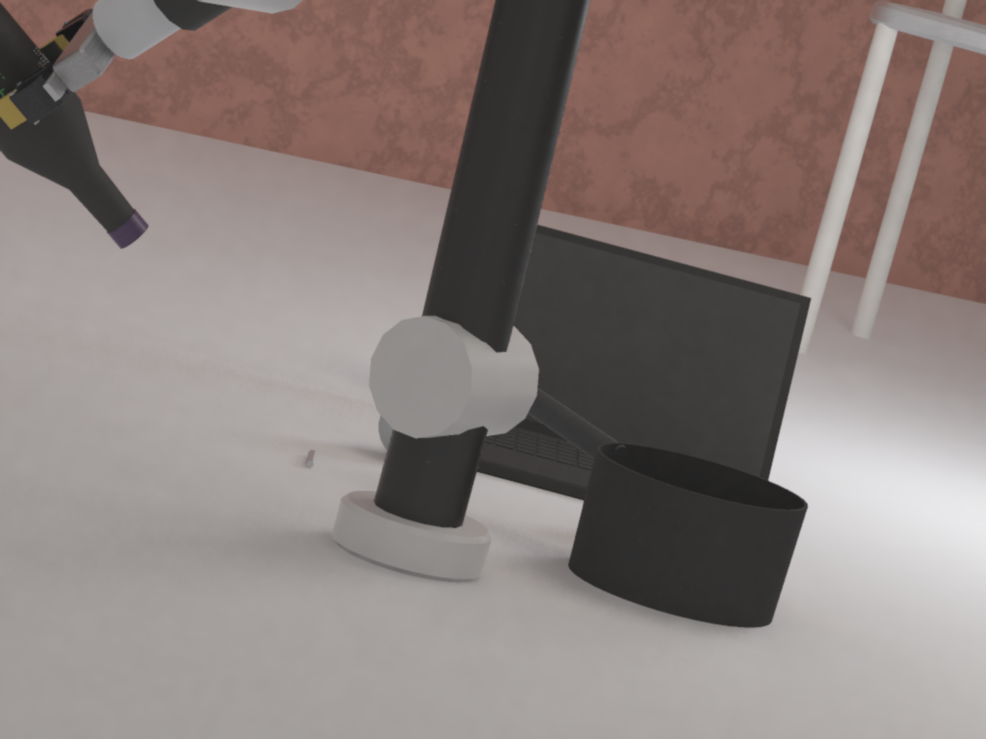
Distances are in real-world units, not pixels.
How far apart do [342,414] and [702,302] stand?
0.380 metres

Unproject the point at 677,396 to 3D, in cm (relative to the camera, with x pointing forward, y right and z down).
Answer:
(314.1, 17.2, 2.6)

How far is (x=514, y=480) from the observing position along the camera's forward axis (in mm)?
2909

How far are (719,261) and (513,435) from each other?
85.39 inches

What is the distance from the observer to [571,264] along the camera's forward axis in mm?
3168

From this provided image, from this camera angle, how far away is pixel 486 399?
2.433 m

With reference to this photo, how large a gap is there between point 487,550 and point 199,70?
258.7 cm

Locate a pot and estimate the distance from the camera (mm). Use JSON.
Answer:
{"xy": [678, 527], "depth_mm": 2535}

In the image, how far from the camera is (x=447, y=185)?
17.001 feet

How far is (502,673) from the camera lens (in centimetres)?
222.4

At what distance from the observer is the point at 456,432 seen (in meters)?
2.441

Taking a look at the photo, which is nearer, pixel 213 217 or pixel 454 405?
pixel 454 405

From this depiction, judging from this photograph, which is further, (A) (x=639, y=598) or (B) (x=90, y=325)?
(B) (x=90, y=325)

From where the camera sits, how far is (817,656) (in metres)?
2.536

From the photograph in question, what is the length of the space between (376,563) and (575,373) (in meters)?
0.729

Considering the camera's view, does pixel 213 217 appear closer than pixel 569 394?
No

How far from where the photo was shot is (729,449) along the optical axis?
3131mm

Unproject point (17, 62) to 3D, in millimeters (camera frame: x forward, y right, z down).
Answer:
(2644, -373, -241)
